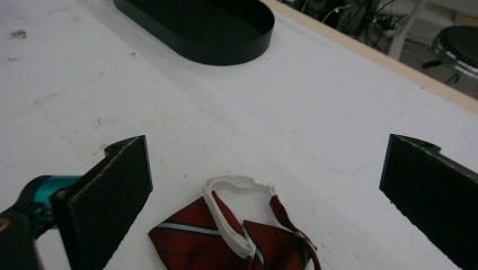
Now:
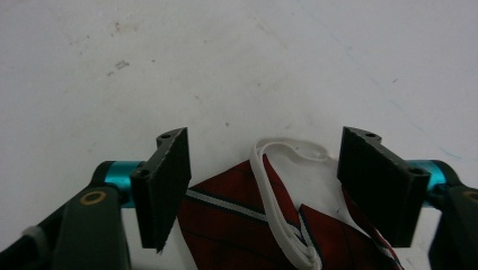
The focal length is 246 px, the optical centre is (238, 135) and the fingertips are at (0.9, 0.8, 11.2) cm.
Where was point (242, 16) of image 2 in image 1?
[188, 104]
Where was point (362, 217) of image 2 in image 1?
[283, 217]
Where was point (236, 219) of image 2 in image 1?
[197, 237]
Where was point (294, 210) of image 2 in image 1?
[239, 225]
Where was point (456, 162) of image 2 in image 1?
[341, 176]
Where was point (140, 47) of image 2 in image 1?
[117, 133]
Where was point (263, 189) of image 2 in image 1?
[213, 211]
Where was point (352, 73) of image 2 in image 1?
[266, 130]
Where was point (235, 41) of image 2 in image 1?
[185, 120]
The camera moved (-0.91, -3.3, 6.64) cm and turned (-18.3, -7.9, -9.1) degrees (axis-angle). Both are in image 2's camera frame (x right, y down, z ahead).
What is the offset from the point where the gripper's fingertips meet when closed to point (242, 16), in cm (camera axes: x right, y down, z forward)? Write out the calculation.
In image 1: (188, 104)
Lens distortion: small
With the camera's turn undone = (188, 104) rotated by (18.3, 7.9, 9.1) degrees = (232, 14)
Shift in x = 232 - 242 = -10 px
Pixels from centre = 232 - 238 = -6 px
Depth = (focal length * move right - pixels from centre * move ahead) / shift = (246 * (-0.91) - (-6) * 6.64) / (-10) = (-223.86 - (-39.84)) / (-10) = -184.02 / (-10) = 18.4 cm
Right of the camera = (x - centre x) * depth / focal length = (242 - 238) * 18.4 / 246 = 0.3 cm
Down from the camera = (y - centre y) * depth / focal length = (16 - 135) * 18.4 / 246 = -8.9 cm
From the fingertips = (right, down, depth) - fingertips = (0.3, -8.9, 18.4) - (0.9, 0.8, 11.2) = (-0.6, -9.7, 7.2) cm
Would the fingertips close on that exact spot? no
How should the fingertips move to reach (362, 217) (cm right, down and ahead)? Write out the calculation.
In image 1: (283, 217)
Lens distortion: small
With the camera's turn undone = (283, 217) rotated by (18.3, 7.9, 9.1) degrees = (308, 145)
Shift in y = 145 - 217 = -72 px
Pixels from centre = 145 - 135 = 10 px
Depth = (focal length * move down - pixels from centre * move ahead) / shift = (246 * (-3.3) - 10 * 6.64) / (-72) = (-811.8 - 66.4) / (-72) = -878.2 / (-72) = 12.2 cm
Right of the camera = (x - centre x) * depth / focal length = (362 - 238) * 12.2 / 246 = 6.1 cm
Down from the camera = (y - centre y) * depth / focal length = (217 - 135) * 12.2 / 246 = 4.1 cm
From the fingertips = (right, down, depth) - fingertips = (6.1, 4.1, 12.2) - (0.9, 0.8, 11.2) = (5.2, 3.3, 1.0) cm
Would the fingertips close on that exact spot? no
